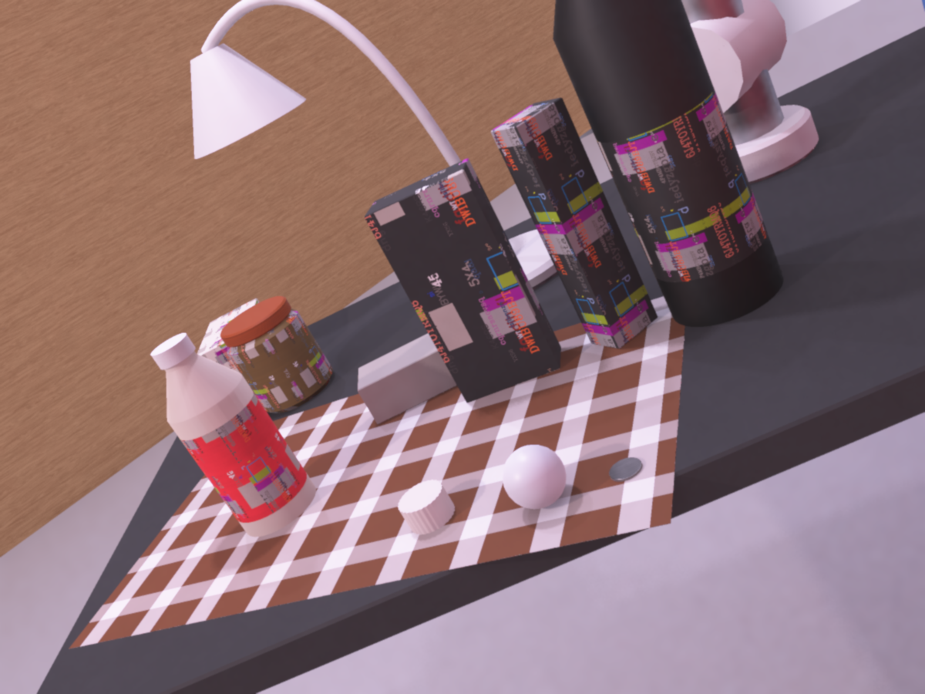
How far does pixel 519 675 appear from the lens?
1.706 metres

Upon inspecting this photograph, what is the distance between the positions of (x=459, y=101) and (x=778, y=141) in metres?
4.027

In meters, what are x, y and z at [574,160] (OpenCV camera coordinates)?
(0.083, -0.138, 0.661)

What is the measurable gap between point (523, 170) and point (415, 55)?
13.523 ft

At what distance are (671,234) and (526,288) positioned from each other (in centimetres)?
12.7

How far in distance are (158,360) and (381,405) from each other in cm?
19.9

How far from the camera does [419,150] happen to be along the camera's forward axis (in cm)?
459.3

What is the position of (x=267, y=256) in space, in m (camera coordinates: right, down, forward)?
(-0.908, -0.421, 4.168)

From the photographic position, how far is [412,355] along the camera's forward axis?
0.788m

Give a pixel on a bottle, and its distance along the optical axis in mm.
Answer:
(233, 439), 678 mm

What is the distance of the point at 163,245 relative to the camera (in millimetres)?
3901

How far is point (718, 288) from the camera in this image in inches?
25.54

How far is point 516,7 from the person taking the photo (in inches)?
192.03

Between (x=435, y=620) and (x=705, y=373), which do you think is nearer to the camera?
(x=705, y=373)

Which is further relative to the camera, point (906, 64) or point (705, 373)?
point (906, 64)

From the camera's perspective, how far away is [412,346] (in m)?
0.809

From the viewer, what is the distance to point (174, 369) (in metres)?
0.673

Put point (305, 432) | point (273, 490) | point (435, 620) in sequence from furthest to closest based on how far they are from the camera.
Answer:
1. point (435, 620)
2. point (305, 432)
3. point (273, 490)

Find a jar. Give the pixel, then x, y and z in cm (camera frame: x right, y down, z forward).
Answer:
(277, 355), at (-18.6, 0.8, 89.8)
